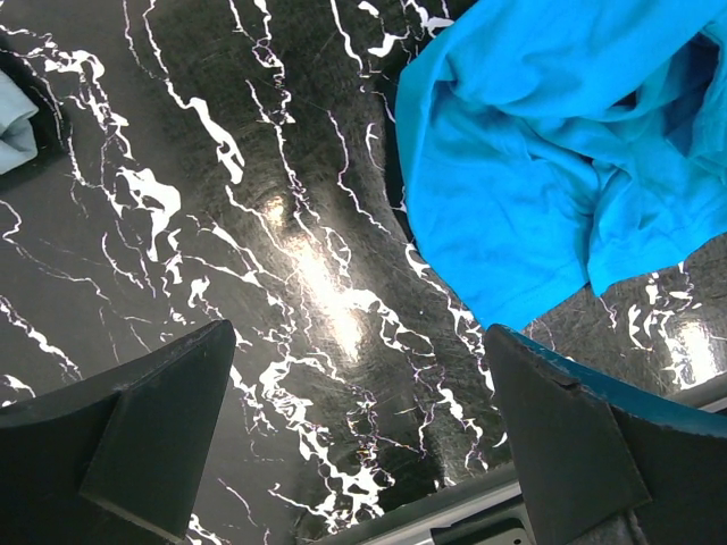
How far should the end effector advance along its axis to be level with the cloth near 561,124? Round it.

0.15 meters

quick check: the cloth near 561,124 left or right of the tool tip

right

